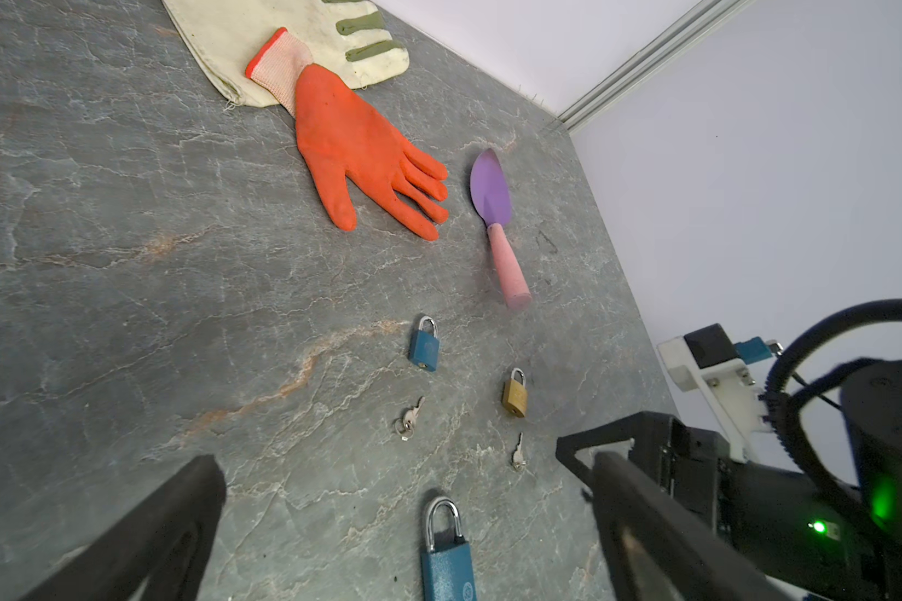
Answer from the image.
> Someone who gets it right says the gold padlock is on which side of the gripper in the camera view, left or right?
right
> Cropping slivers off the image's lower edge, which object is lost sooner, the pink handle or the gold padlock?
the gold padlock
